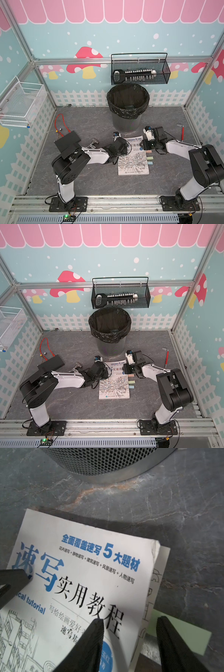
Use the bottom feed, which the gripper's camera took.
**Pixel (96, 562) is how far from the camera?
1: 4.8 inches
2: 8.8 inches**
1

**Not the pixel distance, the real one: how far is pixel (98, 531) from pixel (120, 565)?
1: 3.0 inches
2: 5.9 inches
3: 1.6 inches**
3

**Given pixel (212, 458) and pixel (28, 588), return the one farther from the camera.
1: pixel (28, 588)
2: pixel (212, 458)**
1

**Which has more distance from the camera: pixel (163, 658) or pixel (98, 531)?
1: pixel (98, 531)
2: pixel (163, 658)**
1

